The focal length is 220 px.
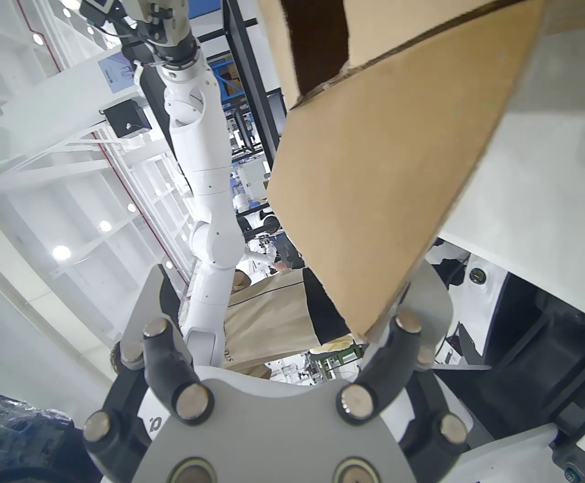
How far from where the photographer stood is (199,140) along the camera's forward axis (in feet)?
1.320

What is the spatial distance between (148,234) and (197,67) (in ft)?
18.218

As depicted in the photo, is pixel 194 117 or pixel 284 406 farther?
pixel 194 117

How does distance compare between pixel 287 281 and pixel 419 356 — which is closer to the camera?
pixel 419 356

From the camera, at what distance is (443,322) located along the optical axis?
7.6 centimetres

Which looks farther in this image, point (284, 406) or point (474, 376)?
point (474, 376)

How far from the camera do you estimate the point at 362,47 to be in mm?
118

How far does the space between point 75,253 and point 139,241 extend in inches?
59.91

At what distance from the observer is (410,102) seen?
0.297 feet

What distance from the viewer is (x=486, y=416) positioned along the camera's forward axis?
17.21 inches

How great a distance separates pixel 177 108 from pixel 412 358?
484 millimetres

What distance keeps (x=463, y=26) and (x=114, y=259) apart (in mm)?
4856

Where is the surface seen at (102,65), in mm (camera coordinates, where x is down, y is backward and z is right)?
(-2290, -2550, -2396)

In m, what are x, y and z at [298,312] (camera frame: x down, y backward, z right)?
(0.267, -0.840, 0.034)

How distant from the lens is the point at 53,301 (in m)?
2.541

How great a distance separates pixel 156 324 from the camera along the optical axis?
78 millimetres

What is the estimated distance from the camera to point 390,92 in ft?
0.335

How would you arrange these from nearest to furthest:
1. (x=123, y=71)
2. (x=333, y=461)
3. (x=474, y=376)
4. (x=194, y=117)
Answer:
(x=333, y=461) → (x=194, y=117) → (x=474, y=376) → (x=123, y=71)

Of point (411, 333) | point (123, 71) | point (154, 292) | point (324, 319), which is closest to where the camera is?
point (411, 333)

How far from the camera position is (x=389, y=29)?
95mm

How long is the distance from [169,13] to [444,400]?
43.2cm

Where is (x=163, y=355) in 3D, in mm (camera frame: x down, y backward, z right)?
(35, -68, -39)

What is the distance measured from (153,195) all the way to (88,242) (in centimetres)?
202.2
